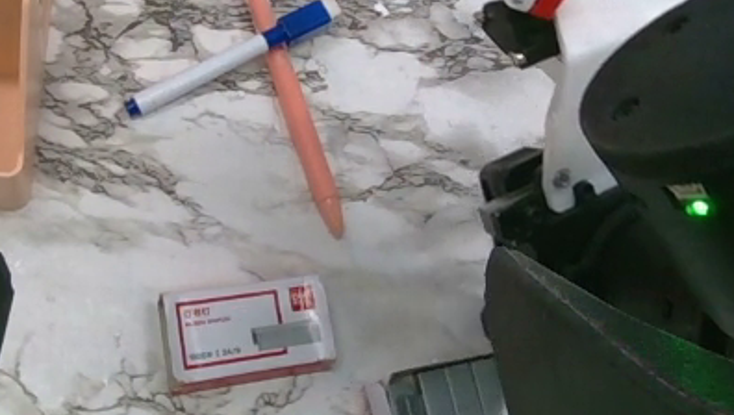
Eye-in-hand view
Input: I want to know how far the blue-capped pen at [223, 65] is from the camera.
Output: Approximately 36.2 centimeters
Input: I want to know how far the surface at [286, 317] is from the camera.
Output: Approximately 33.2 centimeters
Input: I want to know how far the staples at [453, 406] is from the camera.
Output: Approximately 35.3 centimeters
Input: I want to know how far the orange pen at [291, 100] is from the camera.
Output: Approximately 37.1 centimeters
Input: I want to know how far the red-and-white box at [247, 330] is from the camera.
Output: Approximately 32.5 centimeters
Input: I want to know how far the surface at [362, 349] is from the camera.
Output: Approximately 35.5 centimeters
Input: Estimate the camera's range to the surface at [332, 265].
Output: Approximately 36.2 centimeters
Input: Report the point-to-point distance between the staples at [453, 406] and the blue-capped pen at [223, 65].
Output: Approximately 18.2 centimeters
